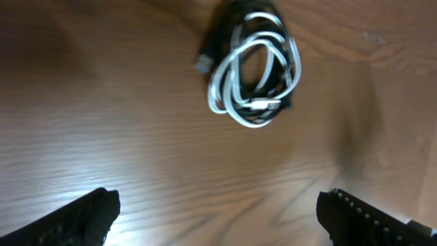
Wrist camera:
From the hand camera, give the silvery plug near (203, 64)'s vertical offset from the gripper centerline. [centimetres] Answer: 3.2 up
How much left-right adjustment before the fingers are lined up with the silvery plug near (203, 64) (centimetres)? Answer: 1.4 to the left
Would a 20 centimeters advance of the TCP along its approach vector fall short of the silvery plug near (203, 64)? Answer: No.
